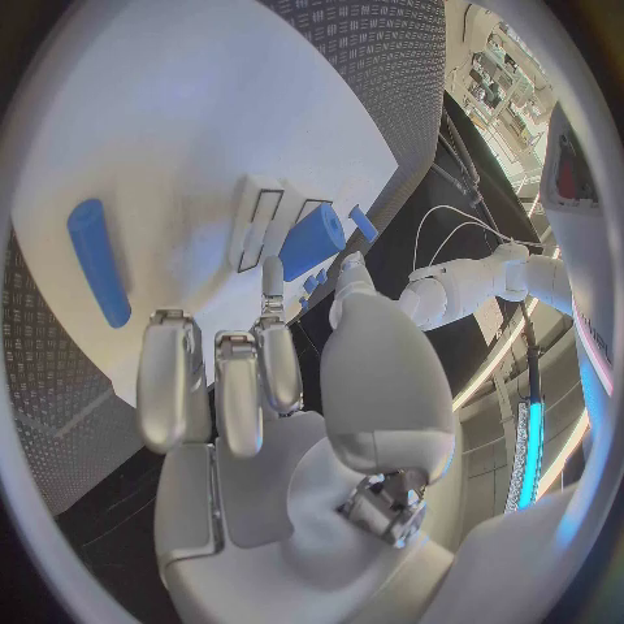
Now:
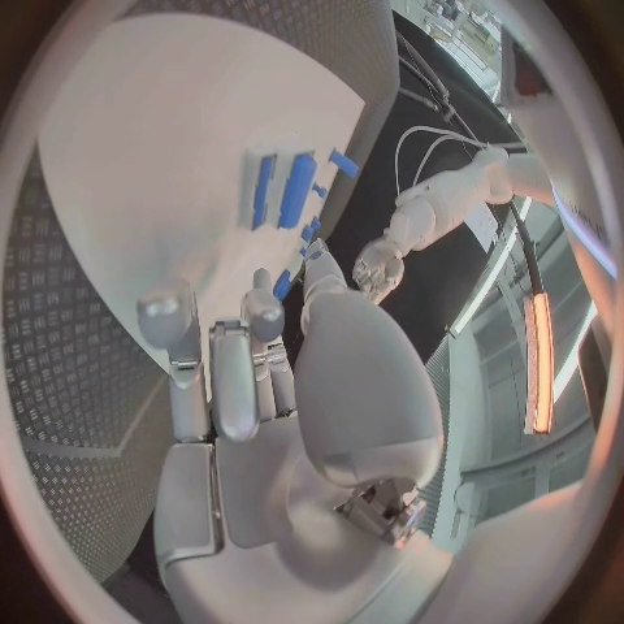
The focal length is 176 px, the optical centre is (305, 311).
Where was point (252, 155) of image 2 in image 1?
[251, 184]
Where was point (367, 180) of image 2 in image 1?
[384, 246]
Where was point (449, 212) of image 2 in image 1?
[461, 300]
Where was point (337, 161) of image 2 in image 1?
[357, 220]
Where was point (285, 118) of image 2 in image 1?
[303, 152]
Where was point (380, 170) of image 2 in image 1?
[398, 240]
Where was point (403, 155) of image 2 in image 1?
[425, 231]
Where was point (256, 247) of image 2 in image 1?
[246, 287]
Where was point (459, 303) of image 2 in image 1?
[453, 391]
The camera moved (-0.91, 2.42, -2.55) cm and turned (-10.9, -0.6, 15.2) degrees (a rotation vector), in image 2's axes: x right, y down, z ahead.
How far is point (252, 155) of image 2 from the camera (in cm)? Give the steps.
In image 1: (251, 184)
Lens distortion: too large to triangulate
Depth ≈ 10.0 cm
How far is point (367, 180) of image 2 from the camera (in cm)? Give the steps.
In image 1: (384, 246)
Lens distortion: too large to triangulate
Depth ≈ 69.0 cm
